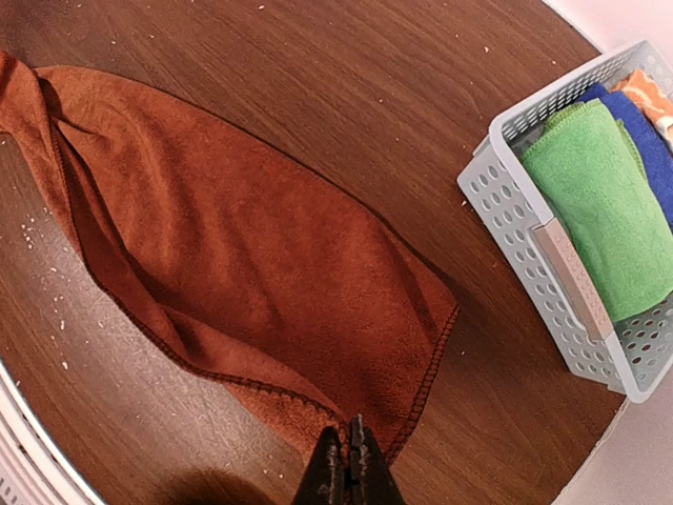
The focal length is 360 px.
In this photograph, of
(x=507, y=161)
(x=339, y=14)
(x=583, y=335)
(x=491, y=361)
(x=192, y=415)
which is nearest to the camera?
(x=507, y=161)

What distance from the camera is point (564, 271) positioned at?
0.175m

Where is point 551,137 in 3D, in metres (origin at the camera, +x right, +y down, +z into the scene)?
(0.153, -0.083, 0.221)

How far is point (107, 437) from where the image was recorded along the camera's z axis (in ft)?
0.694

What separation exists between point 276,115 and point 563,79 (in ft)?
0.715

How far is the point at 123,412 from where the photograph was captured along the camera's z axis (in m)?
0.217

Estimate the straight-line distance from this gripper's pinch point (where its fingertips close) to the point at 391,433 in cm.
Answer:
12.2

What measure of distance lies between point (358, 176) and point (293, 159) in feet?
0.163

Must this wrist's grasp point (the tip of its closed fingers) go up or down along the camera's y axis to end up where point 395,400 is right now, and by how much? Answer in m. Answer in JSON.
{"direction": "down", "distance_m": 0.039}

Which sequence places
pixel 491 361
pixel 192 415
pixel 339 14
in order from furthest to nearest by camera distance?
pixel 339 14 > pixel 491 361 > pixel 192 415

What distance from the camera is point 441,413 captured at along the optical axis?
0.768 feet

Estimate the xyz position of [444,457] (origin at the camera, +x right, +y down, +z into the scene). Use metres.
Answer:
(0.077, 0.154, 0.228)

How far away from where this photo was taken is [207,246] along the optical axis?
237 mm

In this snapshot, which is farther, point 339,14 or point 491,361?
point 339,14

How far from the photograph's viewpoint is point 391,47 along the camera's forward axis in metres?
0.286

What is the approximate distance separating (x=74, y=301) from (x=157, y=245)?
0.093 meters

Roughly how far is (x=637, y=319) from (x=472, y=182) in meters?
0.198

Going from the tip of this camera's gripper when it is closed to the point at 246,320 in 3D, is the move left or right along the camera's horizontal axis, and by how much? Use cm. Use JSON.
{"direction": "left", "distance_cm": 6.5}

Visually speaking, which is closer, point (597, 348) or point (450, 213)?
point (597, 348)

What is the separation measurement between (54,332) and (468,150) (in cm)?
37.5

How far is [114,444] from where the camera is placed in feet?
0.692

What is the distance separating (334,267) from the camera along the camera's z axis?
237 mm

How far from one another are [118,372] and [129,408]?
0.094 feet

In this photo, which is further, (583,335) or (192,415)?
(192,415)

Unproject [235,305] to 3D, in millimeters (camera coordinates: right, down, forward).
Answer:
(-71, 37, 230)

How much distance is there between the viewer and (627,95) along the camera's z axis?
23.9 cm

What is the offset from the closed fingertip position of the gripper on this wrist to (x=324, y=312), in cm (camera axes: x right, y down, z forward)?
(-1.3, -1.4, 13.9)
